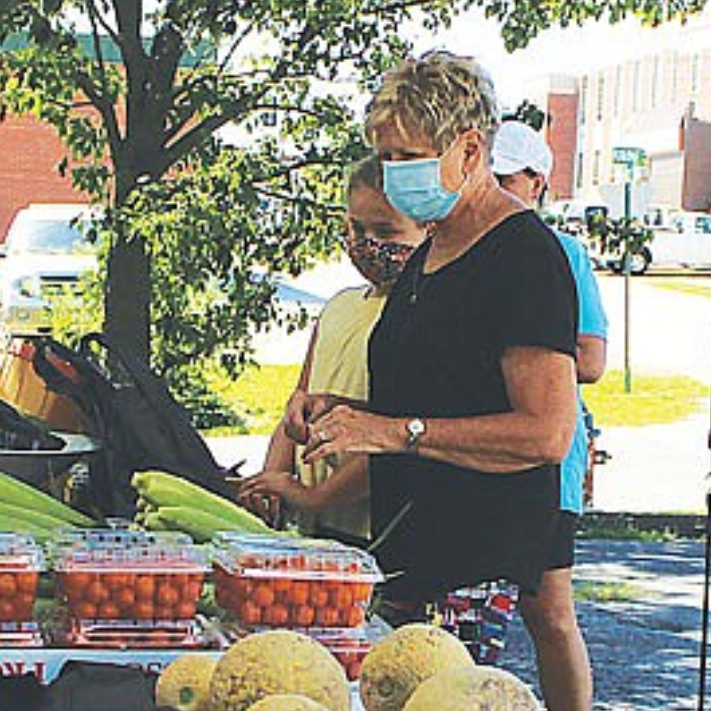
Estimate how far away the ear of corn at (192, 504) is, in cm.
438.7
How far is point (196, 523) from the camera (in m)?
4.246
